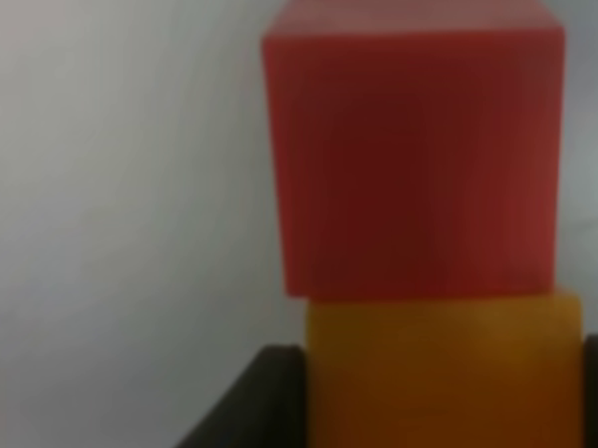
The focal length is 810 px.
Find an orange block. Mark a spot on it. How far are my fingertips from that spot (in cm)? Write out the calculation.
Where the fingertips would meet: pixel (426, 379), depth ~ 12.0 cm
Orange block: pixel (441, 416), depth ~ 11.9 cm
Forward = object depth - fingertip depth = 11.9 - 12.0 = -0.1 cm
Right of the fingertips ~ 0.2 cm
Down from the fingertips ~ 0.5 cm
Distance = sqrt(forward**2 + right**2 + down**2) = sqrt((-0.1)**2 + 0.2**2 + 0.5**2) = 0.5 cm
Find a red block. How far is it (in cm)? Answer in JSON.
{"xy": [414, 143], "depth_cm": 11.0}
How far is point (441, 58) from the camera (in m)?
0.11
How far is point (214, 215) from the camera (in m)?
0.16
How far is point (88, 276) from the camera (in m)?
0.16
